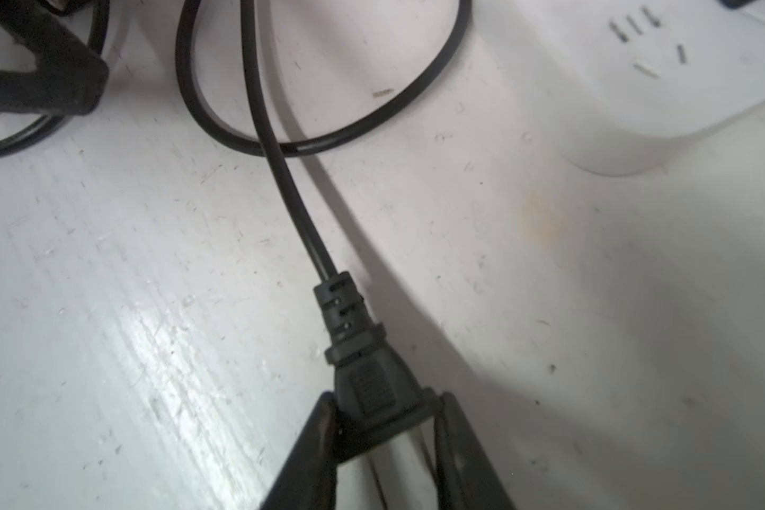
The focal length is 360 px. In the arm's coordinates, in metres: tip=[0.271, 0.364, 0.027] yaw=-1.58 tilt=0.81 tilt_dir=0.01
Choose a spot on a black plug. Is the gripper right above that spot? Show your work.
Black plug: at (384, 404)
Spot straight below the gripper: (389, 411)
Gap right in the picture ≈ -0.001 m
Gap up in the picture ≈ 0.003 m
Picture right, in the arm's axes = (cos(yaw), sin(yaw)) = (cos(-1.58), sin(-1.58)) = (-0.009, -1.000)
Picture up, in the arm's axes = (-sin(yaw), cos(yaw)) = (1.000, -0.009)
Move = gap right × picture right + gap up × picture up = -0.001 × (-0.009, -1.000) + 0.003 × (1.000, -0.009) = (0.003, 0.001) m
New position = tip + move = (0.271, 0.364) + (0.003, 0.001) = (0.274, 0.365) m
Distance to move = √(0.003² + 0.001²) = 0.003 m
Lined up (within 0.02 m)? 0.003 < 0.02, so yes
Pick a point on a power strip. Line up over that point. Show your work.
Power strip: at (631, 62)
Spot straight below the gripper: (389, 411)
Gap right in the picture ≈ 0.072 m
Gap up in the picture ≈ 0.090 m
Picture right, in the arm's axes = (cos(yaw), sin(yaw)) = (cos(-1.58), sin(-1.58)) = (-0.009, -1.000)
Picture up, in the arm's axes = (-sin(yaw), cos(yaw)) = (1.000, -0.009)
Move = gap right × picture right + gap up × picture up = 0.072 × (-0.009, -1.000) + 0.090 × (1.000, -0.009) = (0.089, -0.073) m
New position = tip + move = (0.271, 0.364) + (0.089, -0.073) = (0.360, 0.291) m
Distance to move = √(0.089² + (-0.073)²) = 0.115 m
Lined up before moving (within 0.02 m)? 0.115 ≥ 0.02, so no
